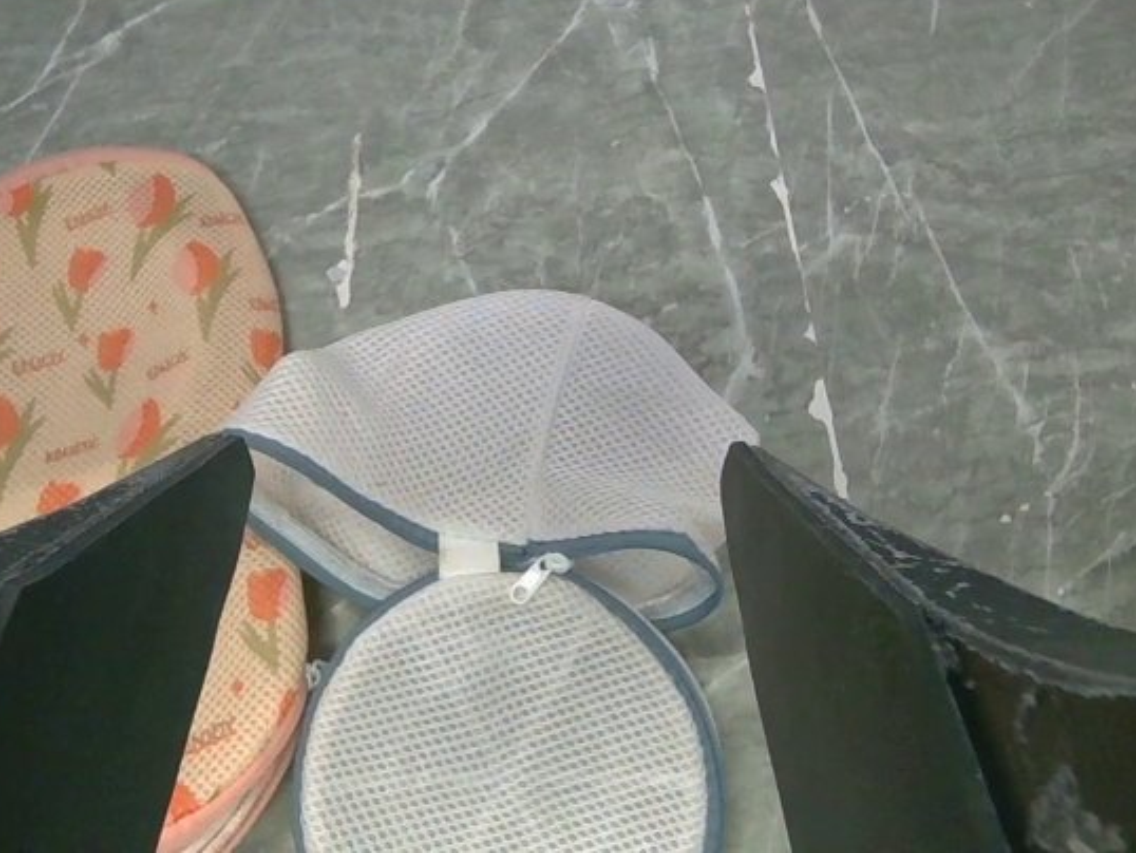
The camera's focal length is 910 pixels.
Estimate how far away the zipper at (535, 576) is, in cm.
36.1
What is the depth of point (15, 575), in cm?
8.7
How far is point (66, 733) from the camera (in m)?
0.091
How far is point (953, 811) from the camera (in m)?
0.071
